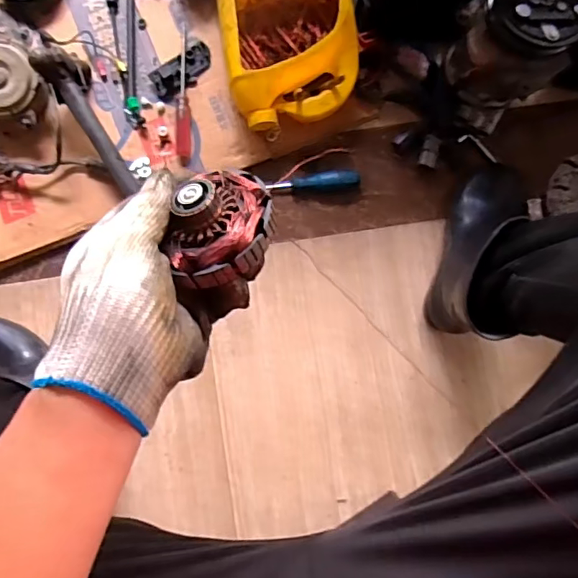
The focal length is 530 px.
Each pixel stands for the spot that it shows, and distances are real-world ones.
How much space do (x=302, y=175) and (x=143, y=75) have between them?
0.281 m

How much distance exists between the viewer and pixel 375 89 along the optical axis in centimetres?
77.9

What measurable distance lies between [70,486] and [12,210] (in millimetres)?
612

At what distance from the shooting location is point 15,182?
745 millimetres

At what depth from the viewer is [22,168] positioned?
721mm

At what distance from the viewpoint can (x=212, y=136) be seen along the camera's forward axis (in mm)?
764

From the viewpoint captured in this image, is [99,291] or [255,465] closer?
[99,291]

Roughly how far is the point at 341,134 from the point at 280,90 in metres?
0.125

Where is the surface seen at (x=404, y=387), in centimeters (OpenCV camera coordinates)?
(16.1, 13.8, 76.5)

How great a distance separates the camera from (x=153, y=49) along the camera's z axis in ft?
2.535

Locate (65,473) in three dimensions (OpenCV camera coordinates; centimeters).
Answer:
(-10.3, 8.5, 24.4)

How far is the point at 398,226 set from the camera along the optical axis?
2.556 ft

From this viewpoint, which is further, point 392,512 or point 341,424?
point 341,424

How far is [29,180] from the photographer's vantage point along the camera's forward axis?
2.458 feet

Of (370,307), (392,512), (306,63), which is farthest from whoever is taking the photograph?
(370,307)

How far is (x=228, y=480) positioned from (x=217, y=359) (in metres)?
0.165

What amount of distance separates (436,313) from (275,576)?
0.433 metres

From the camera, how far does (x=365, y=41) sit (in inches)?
29.50

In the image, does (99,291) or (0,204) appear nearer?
(99,291)

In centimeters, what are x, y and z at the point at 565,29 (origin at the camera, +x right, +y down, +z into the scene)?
(31.2, -29.3, 60.2)

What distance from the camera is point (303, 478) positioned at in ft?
2.455

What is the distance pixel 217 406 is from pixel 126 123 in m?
0.433

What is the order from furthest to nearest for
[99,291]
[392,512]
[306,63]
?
[306,63]
[392,512]
[99,291]
